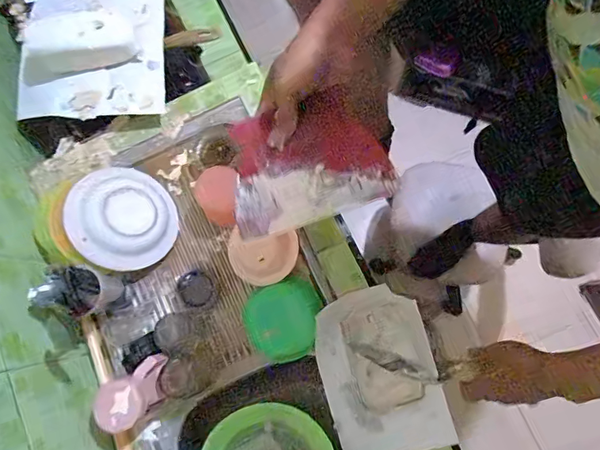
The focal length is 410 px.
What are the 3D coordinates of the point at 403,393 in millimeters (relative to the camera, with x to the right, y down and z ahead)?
(181, 294, 713)

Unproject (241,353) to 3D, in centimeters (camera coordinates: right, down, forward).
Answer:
(-11.4, 25.0, 79.5)

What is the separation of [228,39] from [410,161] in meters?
0.666

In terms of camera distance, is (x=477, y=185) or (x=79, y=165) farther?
(x=477, y=185)

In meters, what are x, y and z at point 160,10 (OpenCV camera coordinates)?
(-0.306, -0.471, 0.897)

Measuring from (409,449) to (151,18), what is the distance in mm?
1007

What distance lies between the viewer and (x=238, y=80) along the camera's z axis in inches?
35.82

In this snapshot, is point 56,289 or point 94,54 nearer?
point 56,289

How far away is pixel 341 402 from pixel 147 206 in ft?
1.717

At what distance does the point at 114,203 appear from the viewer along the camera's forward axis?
2.511 feet

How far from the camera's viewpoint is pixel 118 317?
30.37 inches

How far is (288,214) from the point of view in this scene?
424mm

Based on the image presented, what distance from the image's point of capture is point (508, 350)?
1.770 feet

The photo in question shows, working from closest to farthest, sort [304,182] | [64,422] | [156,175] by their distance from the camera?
[304,182] → [64,422] → [156,175]

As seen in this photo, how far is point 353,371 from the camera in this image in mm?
739

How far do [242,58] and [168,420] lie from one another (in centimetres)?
91.0

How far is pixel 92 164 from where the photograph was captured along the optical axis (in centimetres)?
88.9

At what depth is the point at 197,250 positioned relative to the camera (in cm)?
83.9

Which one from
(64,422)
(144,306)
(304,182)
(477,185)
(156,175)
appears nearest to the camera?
(304,182)

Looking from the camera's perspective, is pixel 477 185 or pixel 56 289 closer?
pixel 56 289

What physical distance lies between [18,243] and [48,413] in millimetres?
342

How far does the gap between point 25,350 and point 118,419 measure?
200 millimetres

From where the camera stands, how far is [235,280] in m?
0.839
